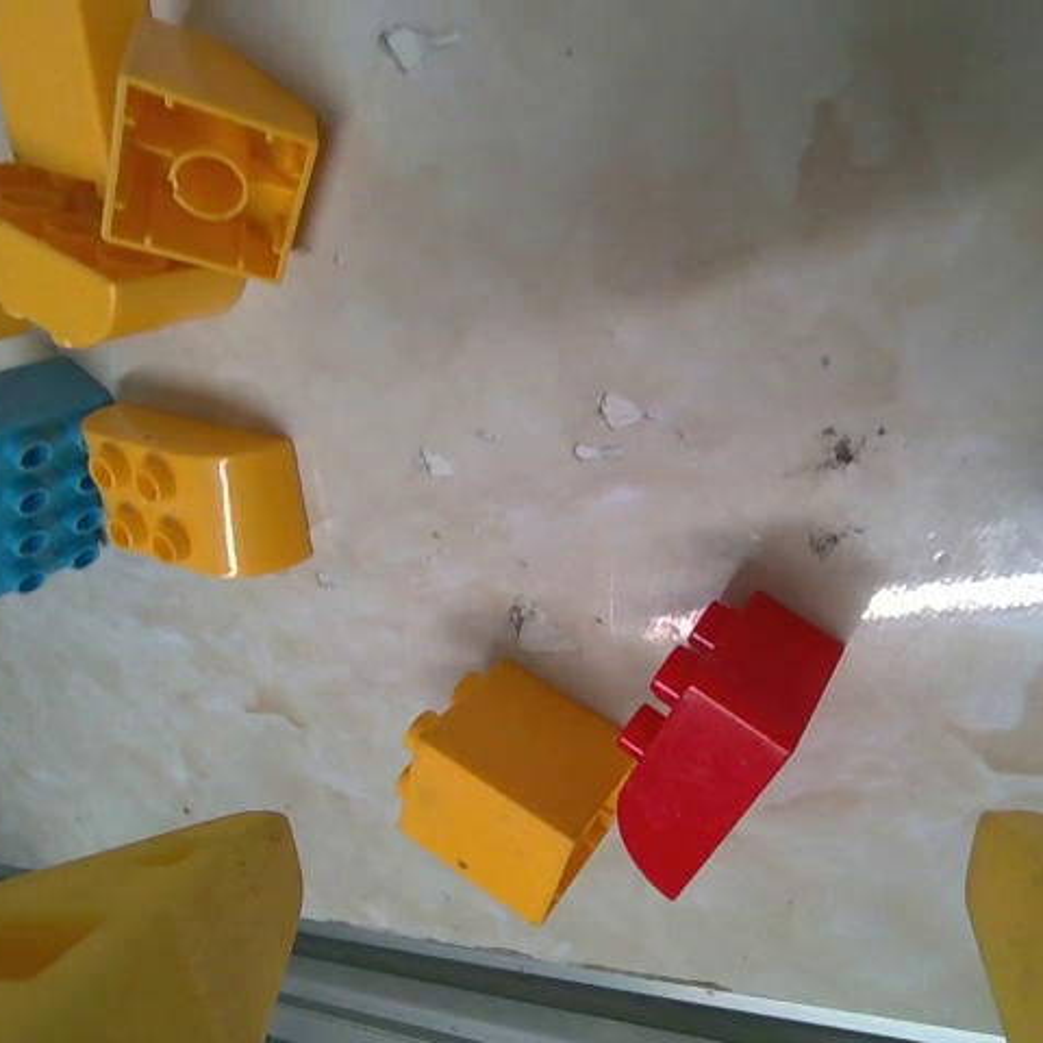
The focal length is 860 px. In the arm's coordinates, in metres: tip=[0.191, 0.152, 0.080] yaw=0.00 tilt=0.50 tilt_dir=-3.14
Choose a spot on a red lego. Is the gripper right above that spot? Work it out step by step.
Red lego: pixel (742, 689)
Going straight down, the gripper lands at: (826, 574)
Gap right in the image ≈ -0.004 m
Gap up in the image ≈ -0.008 m
Image right, in the arm's axes = (cos(yaw), sin(yaw)) = (cos(0.00), sin(0.00)) = (1.000, 0.000)
Image up, in the arm's axes = (-sin(yaw), cos(yaw)) = (0.000, 1.000)
Move = gap right × image right + gap up × image up = -0.004 × (1.000, 0.000) + (-0.008) × (0.000, 1.000) = (-0.004, -0.008) m
New position = tip + move = (0.191, 0.152) + (-0.004, -0.008) = (0.187, 0.144) m
Distance to move = √((-0.004)² + (-0.008)²) = 0.009 m
Lined up (within 0.02 m)? 0.009 < 0.02, so yes
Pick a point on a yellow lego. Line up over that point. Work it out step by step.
Yellow lego: pixel (513, 776)
Going straight down, the gripper lands at: (826, 574)
Gap right in the image ≈ -0.050 m
Gap up in the image ≈ -0.045 m
Image right, in the arm's axes = (cos(yaw), sin(yaw)) = (cos(0.00), sin(0.00)) = (1.000, 0.000)
Image up, in the arm's axes = (-sin(yaw), cos(yaw)) = (0.000, 1.000)
Move = gap right × image right + gap up × image up = -0.050 × (1.000, 0.000) + (-0.045) × (0.000, 1.000) = (-0.050, -0.045) m
New position = tip + move = (0.191, 0.152) + (-0.050, -0.045) = (0.141, 0.107) m
Distance to move = √((-0.050)² + (-0.045)²) = 0.067 m
Lined up already (within 0.02 m)? 0.067 ≥ 0.02, so no
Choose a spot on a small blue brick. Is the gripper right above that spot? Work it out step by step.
Small blue brick: pixel (22, 500)
Going straight down, the gripper lands at: (826, 574)
Gap right in the image ≈ -0.205 m
Gap up in the image ≈ -0.017 m, ignoring height (the point only appears above the landing spot because of the viewpoint)
Image right, in the arm's axes = (cos(yaw), sin(yaw)) = (cos(0.00), sin(0.00)) = (1.000, 0.000)
Image up, in the arm's axes = (-sin(yaw), cos(yaw)) = (0.000, 1.000)
Move = gap right × image right + gap up × image up = -0.205 × (1.000, 0.000) + (-0.017) × (0.000, 1.000) = (-0.205, -0.017) m
New position = tip + move = (0.191, 0.152) + (-0.205, -0.017) = (-0.014, 0.135) m
Distance to move = √((-0.205)² + (-0.017)²) = 0.206 m
Lined up (within 0.02 m)? 0.206 ≥ 0.02, so no
